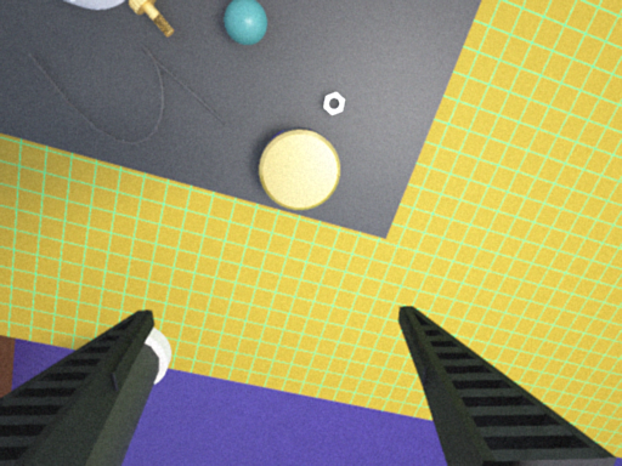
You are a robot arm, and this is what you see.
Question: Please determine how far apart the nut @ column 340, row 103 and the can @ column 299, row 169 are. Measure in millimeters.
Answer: 81 mm

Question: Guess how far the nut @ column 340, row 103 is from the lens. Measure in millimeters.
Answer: 419 mm

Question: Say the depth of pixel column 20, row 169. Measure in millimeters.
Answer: 434 mm

